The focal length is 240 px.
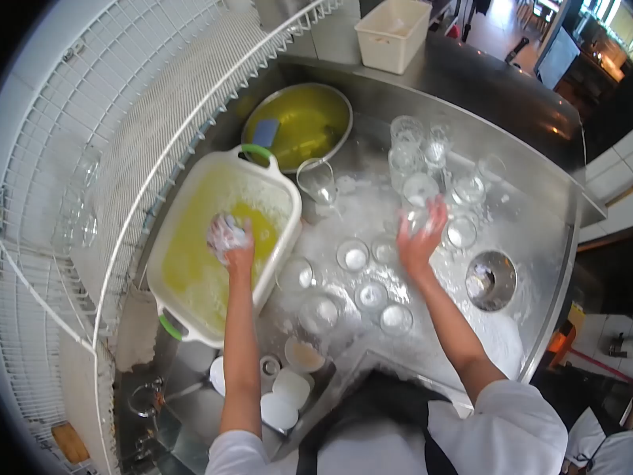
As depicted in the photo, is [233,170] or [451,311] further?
[233,170]

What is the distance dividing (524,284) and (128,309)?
121.1cm

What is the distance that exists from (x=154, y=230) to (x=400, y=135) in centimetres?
74.8

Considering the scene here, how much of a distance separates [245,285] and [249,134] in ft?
1.523

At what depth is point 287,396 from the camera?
2.842 feet

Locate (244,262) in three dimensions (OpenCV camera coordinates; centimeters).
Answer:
(-15.4, 5.3, 49.7)

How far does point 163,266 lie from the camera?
588 mm

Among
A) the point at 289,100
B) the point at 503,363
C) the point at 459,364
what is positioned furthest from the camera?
the point at 289,100

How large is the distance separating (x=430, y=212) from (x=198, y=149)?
2.040 ft

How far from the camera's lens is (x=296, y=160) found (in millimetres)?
706

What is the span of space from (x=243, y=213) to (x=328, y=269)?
26.7 cm

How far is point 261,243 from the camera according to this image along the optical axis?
21.58 inches

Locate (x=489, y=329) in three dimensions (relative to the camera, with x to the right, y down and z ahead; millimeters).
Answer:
(481, 259, 519)

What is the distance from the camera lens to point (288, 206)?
55.1 cm

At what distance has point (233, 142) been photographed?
682mm

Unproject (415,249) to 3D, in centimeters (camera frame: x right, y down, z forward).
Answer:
(18.2, 2.2, 42.3)

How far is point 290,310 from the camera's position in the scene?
25.28 inches

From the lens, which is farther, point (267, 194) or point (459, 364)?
point (267, 194)

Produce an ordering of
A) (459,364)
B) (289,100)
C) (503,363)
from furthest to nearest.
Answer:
(289,100), (503,363), (459,364)

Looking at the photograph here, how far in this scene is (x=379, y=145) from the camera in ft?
2.704

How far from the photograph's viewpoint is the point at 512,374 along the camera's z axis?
467 mm

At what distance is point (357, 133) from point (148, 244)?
79.1 centimetres

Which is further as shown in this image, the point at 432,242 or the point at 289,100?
the point at 289,100
